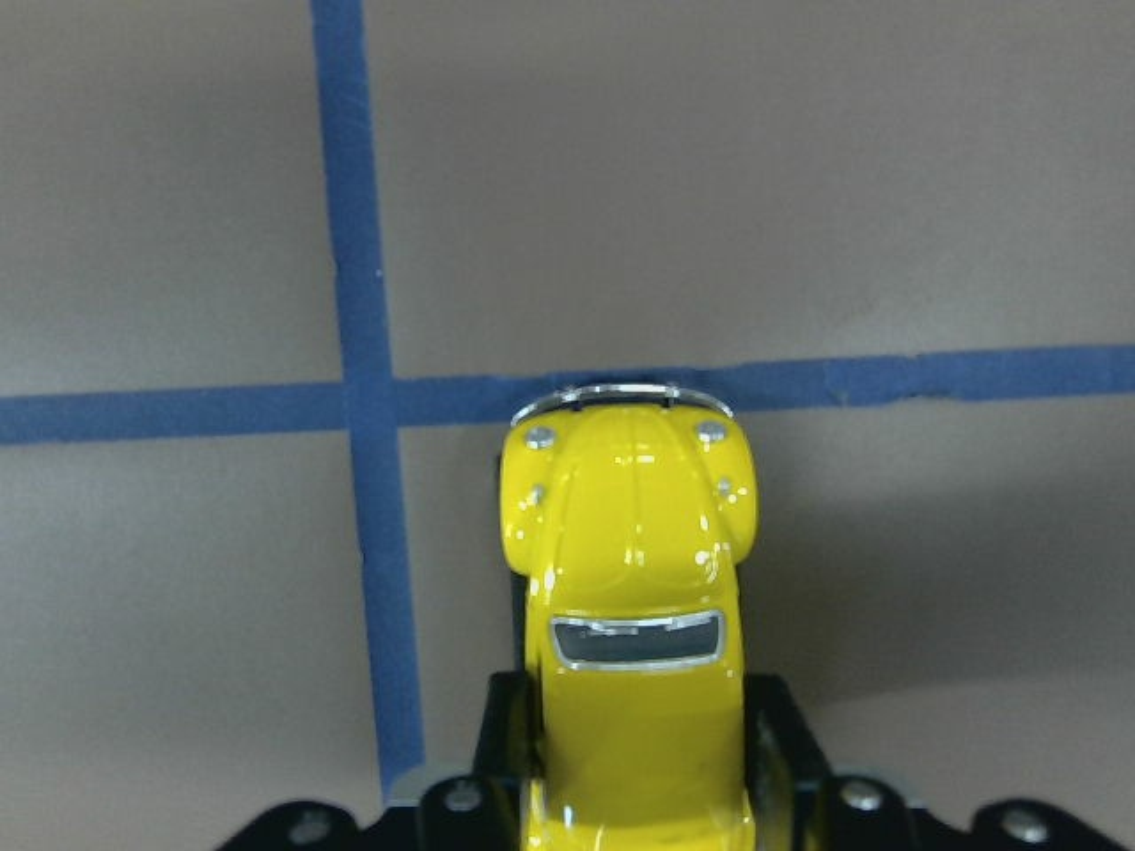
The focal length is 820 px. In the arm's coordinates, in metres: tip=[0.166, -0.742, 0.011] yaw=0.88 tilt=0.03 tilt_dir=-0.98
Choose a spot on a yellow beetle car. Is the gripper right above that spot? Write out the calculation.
Yellow beetle car: pixel (628, 479)
Going straight down, the gripper lands at: (635, 722)
Gap right in the picture ≈ -0.002 m
Gap up in the picture ≈ 0.050 m
Picture right, in the arm's axes = (cos(yaw), sin(yaw)) = (cos(0.88), sin(0.88)) = (0.637, 0.771)
Picture up, in the arm's axes = (-sin(yaw), cos(yaw)) = (-0.771, 0.637)
Move = gap right × picture right + gap up × picture up = -0.002 × (0.637, 0.771) + 0.050 × (-0.771, 0.637) = (-0.040, 0.030) m
New position = tip + move = (0.166, -0.742) + (-0.040, 0.030) = (0.126, -0.712) m
Length of the move = √((-0.040)² + 0.030²) = 0.050 m
Lined up (within 0.02 m)? 0.050 ≥ 0.02, so no
